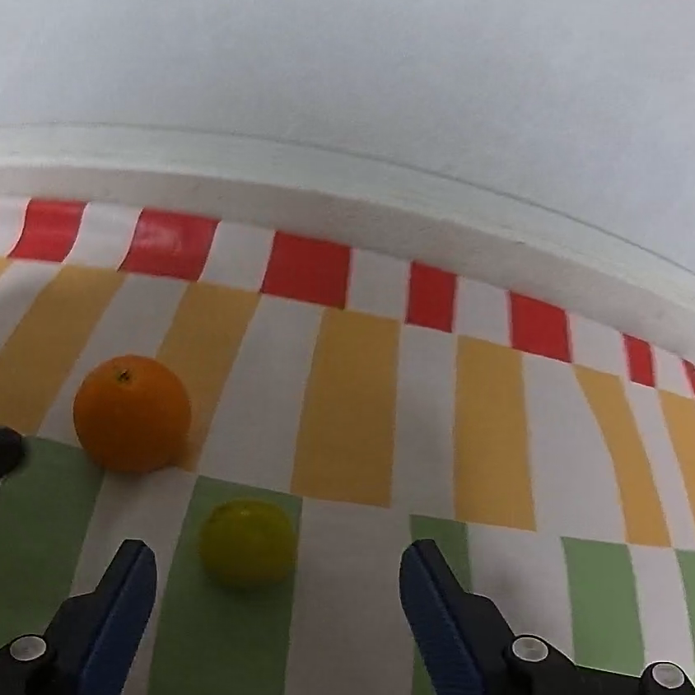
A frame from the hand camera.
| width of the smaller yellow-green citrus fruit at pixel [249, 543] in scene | 3 cm. |
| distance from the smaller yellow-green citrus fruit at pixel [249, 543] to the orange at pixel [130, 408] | 6 cm. |
